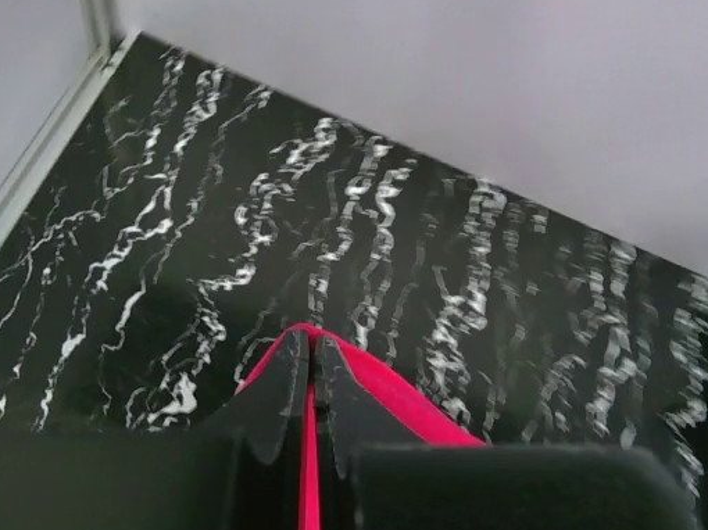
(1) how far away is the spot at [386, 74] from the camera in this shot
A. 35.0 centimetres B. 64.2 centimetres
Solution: B
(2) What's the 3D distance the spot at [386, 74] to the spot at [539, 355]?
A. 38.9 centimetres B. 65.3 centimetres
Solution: A
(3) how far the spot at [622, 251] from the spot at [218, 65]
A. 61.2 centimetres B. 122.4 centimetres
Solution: A
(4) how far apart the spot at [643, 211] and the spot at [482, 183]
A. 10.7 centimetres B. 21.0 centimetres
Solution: B
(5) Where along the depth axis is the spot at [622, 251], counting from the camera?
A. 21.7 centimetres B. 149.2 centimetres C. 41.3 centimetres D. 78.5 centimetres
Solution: D
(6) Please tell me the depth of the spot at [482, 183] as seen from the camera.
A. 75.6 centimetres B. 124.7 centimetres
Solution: A
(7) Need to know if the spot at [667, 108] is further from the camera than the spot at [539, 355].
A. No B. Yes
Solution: A
